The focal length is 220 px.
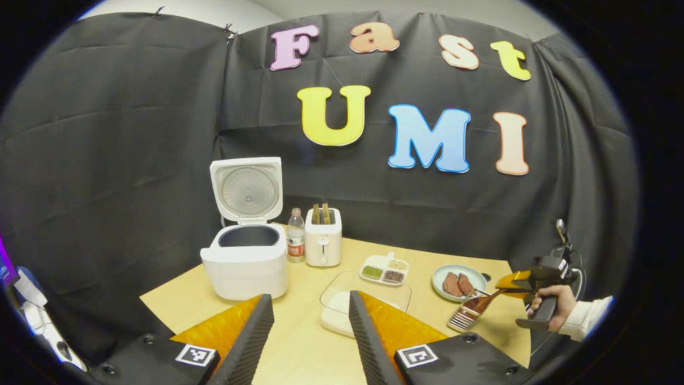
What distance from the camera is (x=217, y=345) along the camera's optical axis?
0.064 metres

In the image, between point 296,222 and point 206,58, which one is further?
point 206,58

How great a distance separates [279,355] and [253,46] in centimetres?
173.8

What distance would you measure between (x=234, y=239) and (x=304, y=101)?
84.3 cm

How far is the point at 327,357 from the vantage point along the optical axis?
0.399 meters

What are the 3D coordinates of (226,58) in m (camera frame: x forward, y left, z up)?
(1.121, 0.765, 1.108)

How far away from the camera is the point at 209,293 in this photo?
1.911 feet

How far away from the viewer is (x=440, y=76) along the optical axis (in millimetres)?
807

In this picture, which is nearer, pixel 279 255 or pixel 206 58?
pixel 279 255

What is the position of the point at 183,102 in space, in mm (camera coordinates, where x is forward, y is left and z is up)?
(924, 890, 617)

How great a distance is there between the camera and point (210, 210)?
123.6 centimetres

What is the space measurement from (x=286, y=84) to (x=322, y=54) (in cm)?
28.3

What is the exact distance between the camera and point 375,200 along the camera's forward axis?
109.0 cm

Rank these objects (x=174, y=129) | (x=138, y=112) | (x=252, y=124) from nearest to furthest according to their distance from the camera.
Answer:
(x=138, y=112)
(x=174, y=129)
(x=252, y=124)

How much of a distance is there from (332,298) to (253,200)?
51.7 centimetres

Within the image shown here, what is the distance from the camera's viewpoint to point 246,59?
1089 millimetres

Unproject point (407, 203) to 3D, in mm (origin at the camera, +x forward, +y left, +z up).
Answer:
(1042, -324, -58)

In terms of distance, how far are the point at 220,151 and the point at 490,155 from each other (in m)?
1.584

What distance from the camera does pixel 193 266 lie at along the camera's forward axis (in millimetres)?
1088

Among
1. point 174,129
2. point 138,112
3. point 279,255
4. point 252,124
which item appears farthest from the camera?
point 252,124

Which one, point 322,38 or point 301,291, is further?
point 322,38

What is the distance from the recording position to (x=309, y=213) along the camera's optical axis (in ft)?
3.152

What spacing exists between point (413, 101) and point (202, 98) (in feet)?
3.981
